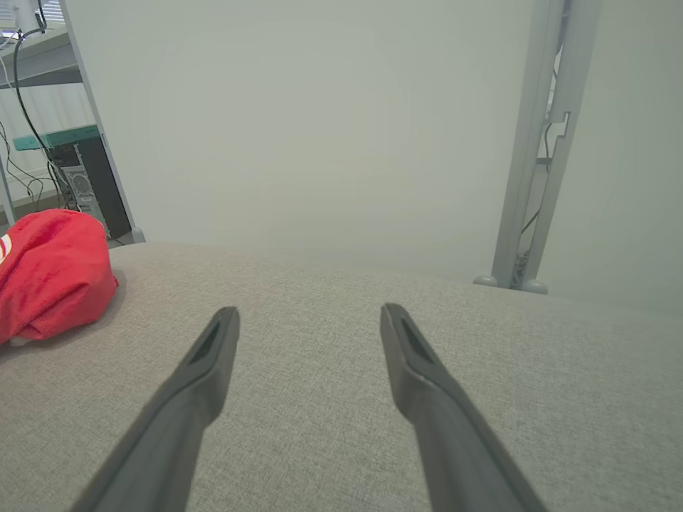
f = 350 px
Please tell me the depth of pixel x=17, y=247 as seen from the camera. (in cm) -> It's roughly 28.6 cm from the lens.
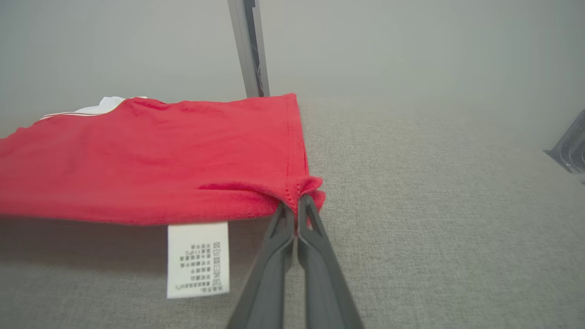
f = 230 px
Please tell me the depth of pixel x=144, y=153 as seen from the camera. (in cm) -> It's roughly 23.9 cm from the lens.
